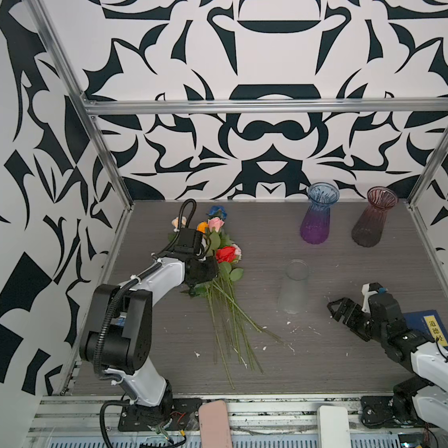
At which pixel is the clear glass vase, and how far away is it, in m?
(292, 298), 0.940 m
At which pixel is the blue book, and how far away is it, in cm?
(429, 321), 89.6 cm
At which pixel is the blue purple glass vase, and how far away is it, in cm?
(316, 221), 110.6 cm
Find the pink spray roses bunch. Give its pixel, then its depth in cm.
(239, 336), 88.3 cm
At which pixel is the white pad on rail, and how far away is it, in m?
(335, 445), 0.668 m
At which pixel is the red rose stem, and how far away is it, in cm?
(226, 255), 97.0 cm
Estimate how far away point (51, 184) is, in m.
0.828
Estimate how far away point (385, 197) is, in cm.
99.6
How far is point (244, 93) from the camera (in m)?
0.952
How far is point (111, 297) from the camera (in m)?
0.518
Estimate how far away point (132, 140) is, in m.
1.073
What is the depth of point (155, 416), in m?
0.686
